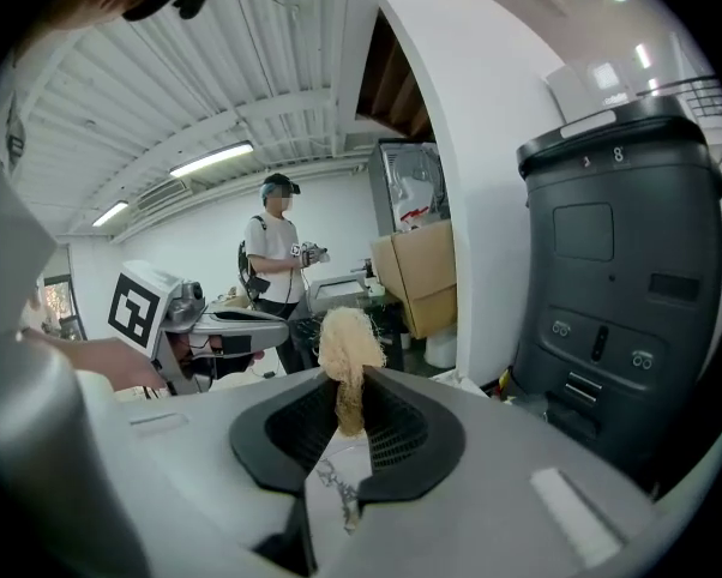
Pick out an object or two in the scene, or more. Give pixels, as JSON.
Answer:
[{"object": "sponge", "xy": [348, 345]}]

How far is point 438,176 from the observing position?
138.4 centimetres

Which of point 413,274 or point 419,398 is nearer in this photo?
point 419,398

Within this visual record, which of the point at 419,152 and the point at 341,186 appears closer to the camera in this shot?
the point at 419,152

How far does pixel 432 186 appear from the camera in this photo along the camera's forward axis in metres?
1.386

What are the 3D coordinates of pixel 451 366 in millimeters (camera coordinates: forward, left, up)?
(1042, -572, -492)

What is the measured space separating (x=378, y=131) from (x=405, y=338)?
8.494ft

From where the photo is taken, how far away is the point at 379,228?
1819 millimetres

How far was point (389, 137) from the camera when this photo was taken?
217.2cm

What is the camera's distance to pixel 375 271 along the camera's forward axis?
44.72 inches

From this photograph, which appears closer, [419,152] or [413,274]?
[413,274]

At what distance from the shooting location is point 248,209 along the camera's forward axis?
9.171ft

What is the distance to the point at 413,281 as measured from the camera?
2.228 ft

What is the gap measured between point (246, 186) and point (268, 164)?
1.742ft

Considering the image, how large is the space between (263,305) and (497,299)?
50.71 inches

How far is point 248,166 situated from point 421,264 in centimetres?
344.3

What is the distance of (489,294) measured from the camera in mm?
622

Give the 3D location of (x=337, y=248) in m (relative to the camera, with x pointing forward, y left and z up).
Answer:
(3.153, 0.415, 0.715)
